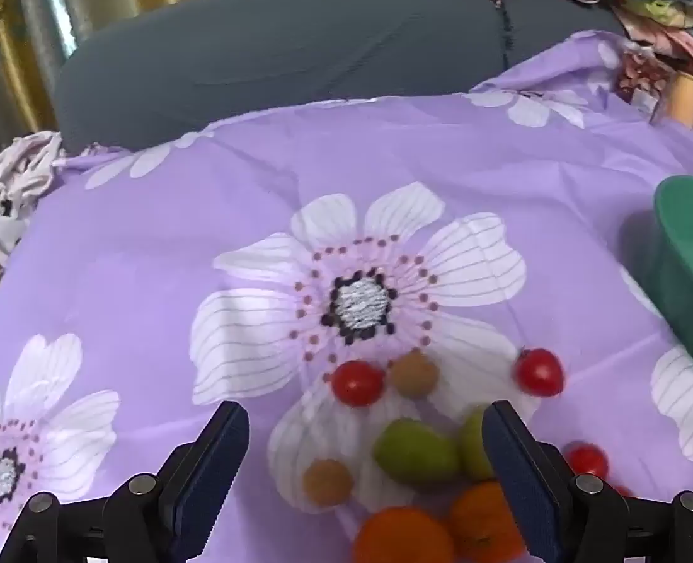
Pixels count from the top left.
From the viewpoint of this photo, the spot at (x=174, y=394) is 214 mm away.
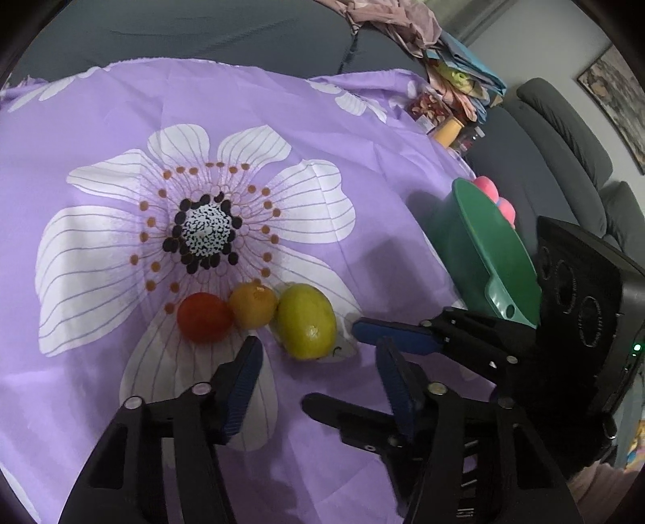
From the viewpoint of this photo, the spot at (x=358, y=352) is 166 mm away.
